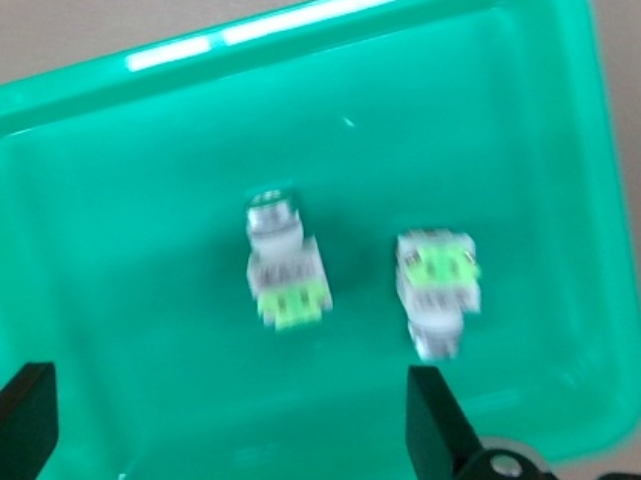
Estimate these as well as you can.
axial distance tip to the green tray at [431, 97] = 0.150 meters
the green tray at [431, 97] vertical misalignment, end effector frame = 0.079 meters up
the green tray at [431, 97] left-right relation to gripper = right
